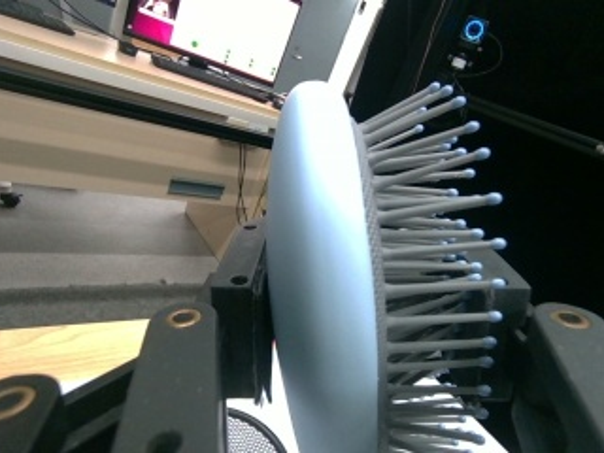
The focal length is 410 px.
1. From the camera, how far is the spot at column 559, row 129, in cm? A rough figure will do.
107 cm
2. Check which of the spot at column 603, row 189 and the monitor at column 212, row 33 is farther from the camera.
The monitor at column 212, row 33
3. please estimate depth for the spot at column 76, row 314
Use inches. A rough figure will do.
51 in
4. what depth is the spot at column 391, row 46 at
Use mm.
1300 mm
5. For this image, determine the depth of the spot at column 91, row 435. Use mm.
62 mm
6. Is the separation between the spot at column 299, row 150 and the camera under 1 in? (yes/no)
No
